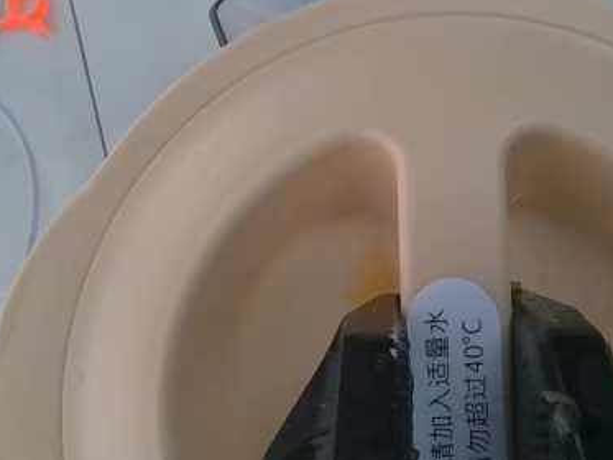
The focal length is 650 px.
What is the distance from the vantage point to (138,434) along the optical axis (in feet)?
0.31

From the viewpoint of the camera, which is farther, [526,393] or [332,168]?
[332,168]

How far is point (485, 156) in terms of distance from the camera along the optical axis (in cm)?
9.8

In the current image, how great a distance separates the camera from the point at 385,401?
68 mm

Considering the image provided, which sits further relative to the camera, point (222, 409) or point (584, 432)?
point (222, 409)

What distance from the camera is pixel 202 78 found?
115 mm

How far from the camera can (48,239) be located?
0.367 ft

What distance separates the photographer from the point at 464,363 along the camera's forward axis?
0.08 m

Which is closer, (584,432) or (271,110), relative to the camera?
(584,432)

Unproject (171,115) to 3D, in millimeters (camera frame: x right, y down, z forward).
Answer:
(-22, -19, 113)

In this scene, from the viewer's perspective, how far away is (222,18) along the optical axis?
352 millimetres

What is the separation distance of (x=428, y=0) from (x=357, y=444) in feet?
0.26

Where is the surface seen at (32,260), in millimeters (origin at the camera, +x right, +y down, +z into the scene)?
(-44, 5, 111)

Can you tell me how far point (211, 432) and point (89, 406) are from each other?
0.061 feet

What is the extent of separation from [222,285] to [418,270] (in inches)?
1.31

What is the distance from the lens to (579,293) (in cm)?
11.2

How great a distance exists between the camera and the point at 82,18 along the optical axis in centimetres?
38.7

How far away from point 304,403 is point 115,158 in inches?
2.38

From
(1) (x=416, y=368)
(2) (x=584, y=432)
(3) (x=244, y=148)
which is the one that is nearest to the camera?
(2) (x=584, y=432)

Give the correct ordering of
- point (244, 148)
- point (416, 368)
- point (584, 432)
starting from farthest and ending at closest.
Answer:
point (244, 148) → point (416, 368) → point (584, 432)

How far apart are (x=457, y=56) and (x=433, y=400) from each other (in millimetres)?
57

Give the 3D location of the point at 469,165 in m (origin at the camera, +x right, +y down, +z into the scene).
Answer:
(0.025, -0.010, 0.098)
